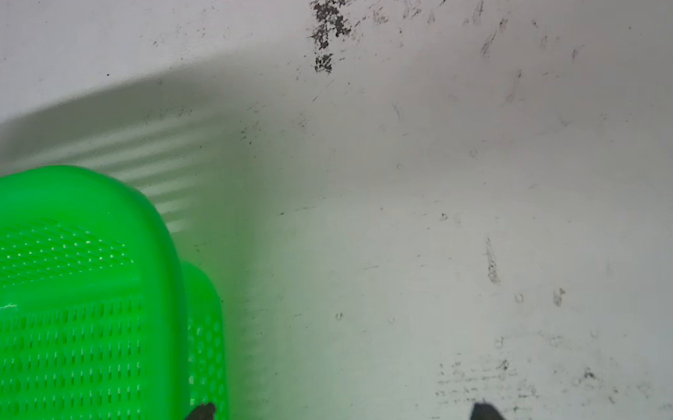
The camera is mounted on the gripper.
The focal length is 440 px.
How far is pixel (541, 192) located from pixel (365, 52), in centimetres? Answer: about 12.4 cm
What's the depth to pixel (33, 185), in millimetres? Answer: about 182 mm
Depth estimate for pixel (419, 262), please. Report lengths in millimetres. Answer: about 232 mm
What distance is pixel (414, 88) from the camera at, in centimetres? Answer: about 24.6 cm
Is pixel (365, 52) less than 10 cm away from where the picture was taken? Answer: nope
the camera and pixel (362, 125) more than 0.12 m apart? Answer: yep
